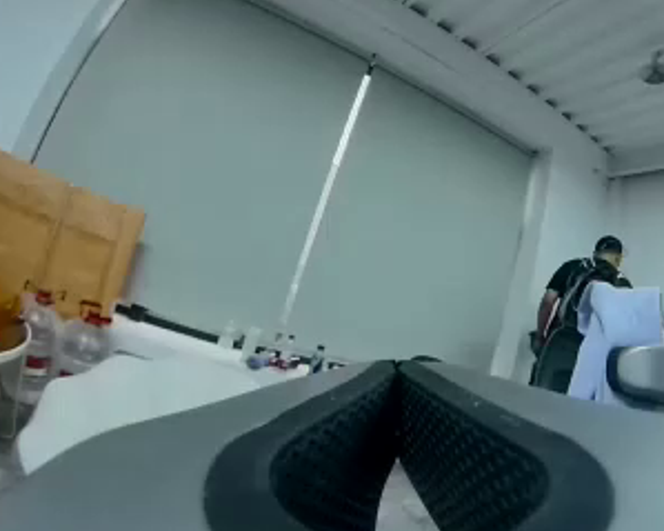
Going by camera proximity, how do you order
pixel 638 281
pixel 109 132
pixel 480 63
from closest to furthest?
pixel 109 132
pixel 480 63
pixel 638 281

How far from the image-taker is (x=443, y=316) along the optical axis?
2668mm

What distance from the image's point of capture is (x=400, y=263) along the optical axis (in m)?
2.53

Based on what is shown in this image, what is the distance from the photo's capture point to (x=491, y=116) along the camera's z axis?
2.61 m

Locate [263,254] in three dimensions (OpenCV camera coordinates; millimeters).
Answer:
(-458, -68, 2261)

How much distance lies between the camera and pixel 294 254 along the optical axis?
2.32 meters

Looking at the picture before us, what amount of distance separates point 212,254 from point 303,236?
0.61 m

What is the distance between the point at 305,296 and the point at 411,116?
64.79 inches

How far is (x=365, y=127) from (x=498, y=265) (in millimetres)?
1708

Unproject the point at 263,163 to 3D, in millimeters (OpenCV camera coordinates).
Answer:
(-481, -679, 2215)

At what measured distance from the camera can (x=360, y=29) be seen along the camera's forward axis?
7.082ft

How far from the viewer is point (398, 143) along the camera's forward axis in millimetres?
2472

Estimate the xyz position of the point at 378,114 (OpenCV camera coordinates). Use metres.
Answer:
(0.342, -1.173, 2.413)

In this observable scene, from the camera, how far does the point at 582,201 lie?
284.6 centimetres

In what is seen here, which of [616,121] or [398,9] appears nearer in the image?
[398,9]

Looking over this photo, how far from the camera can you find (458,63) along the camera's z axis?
2.24 m

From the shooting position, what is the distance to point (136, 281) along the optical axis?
205.2 centimetres

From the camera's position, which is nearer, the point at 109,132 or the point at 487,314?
the point at 109,132

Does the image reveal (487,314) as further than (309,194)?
Yes

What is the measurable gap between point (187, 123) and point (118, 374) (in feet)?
5.16

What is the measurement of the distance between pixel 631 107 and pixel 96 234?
4219 mm

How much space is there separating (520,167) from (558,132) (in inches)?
21.10

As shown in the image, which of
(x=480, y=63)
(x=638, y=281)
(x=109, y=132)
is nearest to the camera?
(x=109, y=132)
